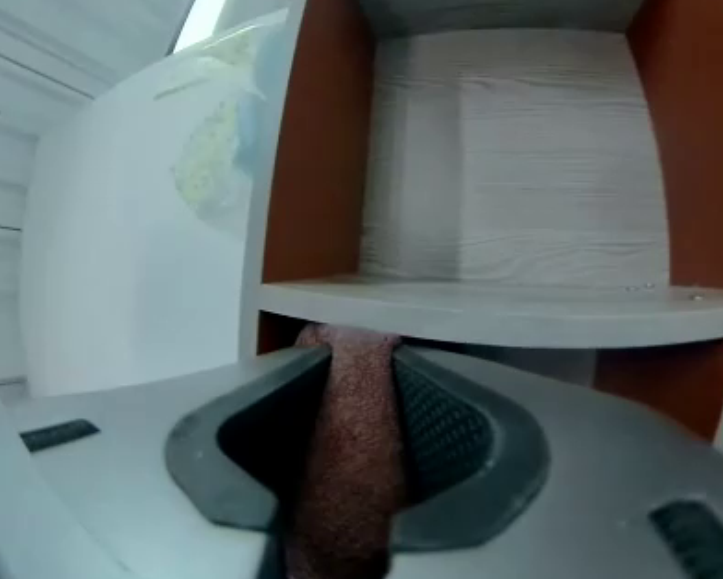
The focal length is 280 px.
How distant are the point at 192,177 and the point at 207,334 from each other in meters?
0.22

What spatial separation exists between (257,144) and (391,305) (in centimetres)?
10.2

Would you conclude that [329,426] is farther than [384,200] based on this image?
No

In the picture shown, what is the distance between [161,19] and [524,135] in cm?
220.4

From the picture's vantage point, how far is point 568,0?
12.3 centimetres

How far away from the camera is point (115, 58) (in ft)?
2.87

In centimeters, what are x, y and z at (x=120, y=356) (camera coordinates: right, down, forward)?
(-40.7, 13.9, 40.3)

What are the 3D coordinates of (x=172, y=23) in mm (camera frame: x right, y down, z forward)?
(-1264, -1630, 1043)

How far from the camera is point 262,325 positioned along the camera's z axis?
0.423 ft

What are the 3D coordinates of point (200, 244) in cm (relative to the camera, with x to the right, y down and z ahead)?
(-19.9, -4.8, 31.2)

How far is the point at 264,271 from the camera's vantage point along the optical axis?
12.4 centimetres

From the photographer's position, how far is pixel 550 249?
0.20 metres

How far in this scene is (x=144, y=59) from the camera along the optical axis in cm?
102.5

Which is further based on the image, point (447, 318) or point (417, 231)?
point (417, 231)

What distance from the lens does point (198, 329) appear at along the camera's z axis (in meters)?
0.32

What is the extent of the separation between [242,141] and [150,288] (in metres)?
0.34

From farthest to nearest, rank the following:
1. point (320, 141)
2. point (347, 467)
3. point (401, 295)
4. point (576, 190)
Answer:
1. point (576, 190)
2. point (320, 141)
3. point (401, 295)
4. point (347, 467)

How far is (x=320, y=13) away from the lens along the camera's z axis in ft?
0.38

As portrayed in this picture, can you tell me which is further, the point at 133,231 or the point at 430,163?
the point at 133,231

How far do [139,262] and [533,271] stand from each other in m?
0.50

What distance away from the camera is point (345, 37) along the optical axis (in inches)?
6.03

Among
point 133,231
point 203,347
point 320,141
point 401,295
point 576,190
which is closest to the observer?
point 401,295

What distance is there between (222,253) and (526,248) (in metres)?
0.31
